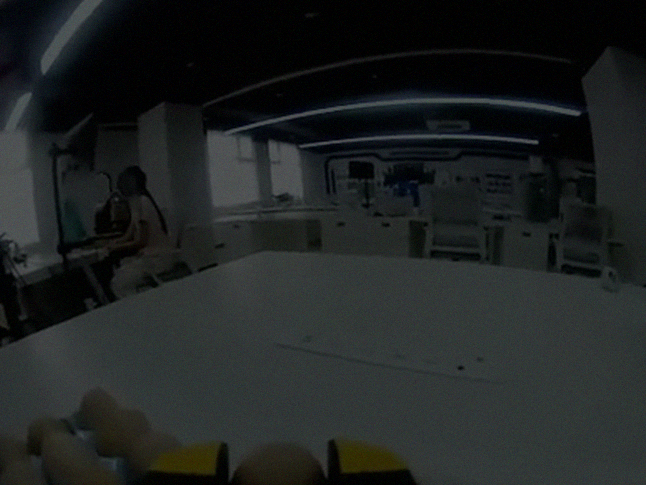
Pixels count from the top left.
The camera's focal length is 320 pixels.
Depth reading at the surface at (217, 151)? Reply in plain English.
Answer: Roughly 546.0 cm.
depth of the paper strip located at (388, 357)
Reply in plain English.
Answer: Roughly 34.7 cm.
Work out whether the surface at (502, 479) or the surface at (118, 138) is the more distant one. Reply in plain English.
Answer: I think the surface at (118, 138).
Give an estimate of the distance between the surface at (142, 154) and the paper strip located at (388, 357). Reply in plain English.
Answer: The distance is about 469.1 cm.
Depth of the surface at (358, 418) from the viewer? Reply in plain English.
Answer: Approximately 24.2 cm.
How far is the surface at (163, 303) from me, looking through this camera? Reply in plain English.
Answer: Maybe 57.3 cm.
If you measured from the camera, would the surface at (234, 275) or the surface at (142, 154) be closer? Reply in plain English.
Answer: Should be the surface at (234, 275).
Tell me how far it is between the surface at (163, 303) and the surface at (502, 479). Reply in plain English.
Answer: Roughly 63.1 cm.
